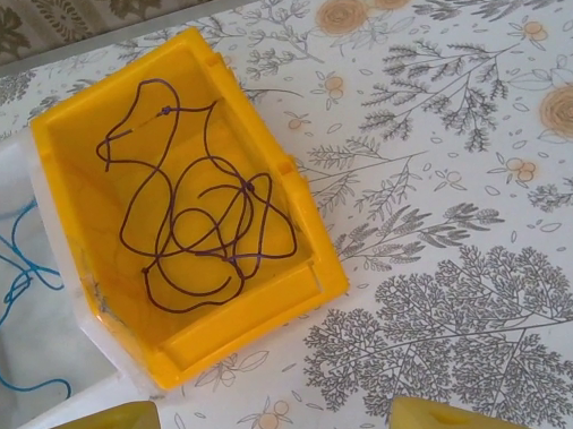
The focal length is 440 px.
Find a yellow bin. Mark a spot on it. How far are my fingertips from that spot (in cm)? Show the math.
Where the fingertips would meet: pixel (275, 420), depth ≈ 9.3 cm
Yellow bin: pixel (164, 142), depth ≈ 32.4 cm
Ahead = object depth - fingertip depth = 32.4 - 9.3 = 23.1 cm
Right of the fingertips ≈ -7.8 cm
Down from the fingertips ≈ -11.6 cm
Distance = √(ahead² + right² + down²) = √(23.1² + (-7.8)² + (-11.6)²) = 27.0 cm
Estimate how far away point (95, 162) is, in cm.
30.2
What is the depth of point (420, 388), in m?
0.244
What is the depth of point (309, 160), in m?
0.308
